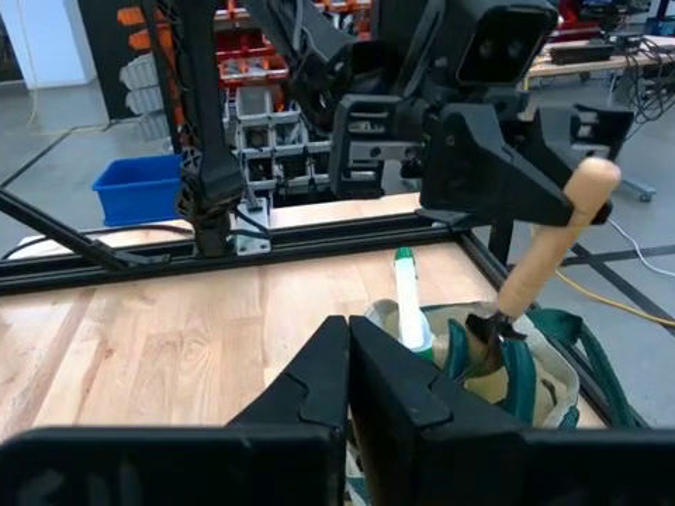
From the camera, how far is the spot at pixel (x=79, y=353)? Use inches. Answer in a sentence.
The spot at pixel (x=79, y=353) sits 20 inches from the camera.
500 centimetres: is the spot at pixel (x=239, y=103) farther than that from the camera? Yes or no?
no
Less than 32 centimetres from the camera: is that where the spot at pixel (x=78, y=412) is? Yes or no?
no
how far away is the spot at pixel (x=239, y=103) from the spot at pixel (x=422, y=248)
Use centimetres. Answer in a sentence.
A straight line from the spot at pixel (x=422, y=248) to the spot at pixel (x=239, y=103) would be 175 centimetres long.
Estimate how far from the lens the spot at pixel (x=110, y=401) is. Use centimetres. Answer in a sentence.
The z-distance from the camera to the spot at pixel (x=110, y=401) is 45 centimetres.
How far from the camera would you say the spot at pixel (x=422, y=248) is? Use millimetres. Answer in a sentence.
In this image, the depth of the spot at pixel (x=422, y=248) is roughly 692 millimetres.
